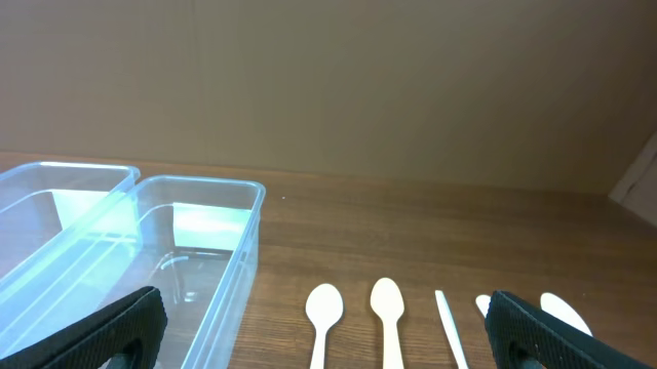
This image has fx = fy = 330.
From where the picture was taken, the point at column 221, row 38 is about 53.4cm away.
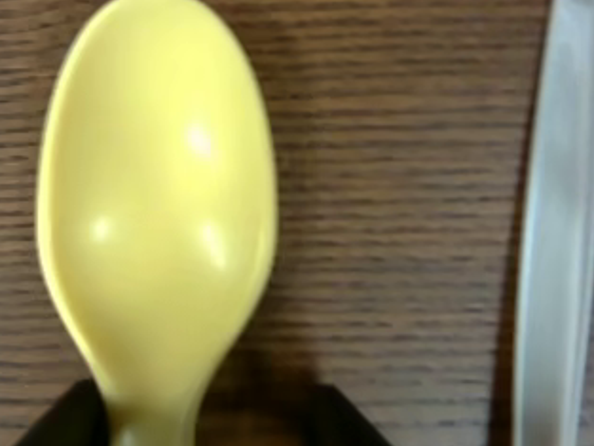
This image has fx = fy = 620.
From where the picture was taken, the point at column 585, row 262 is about 10.3cm away.
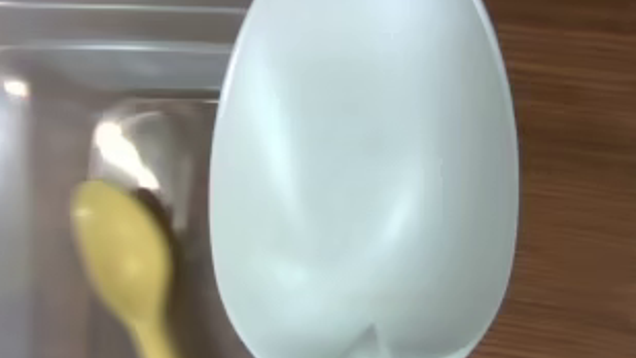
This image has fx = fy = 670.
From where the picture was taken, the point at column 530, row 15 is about 22.8cm away.
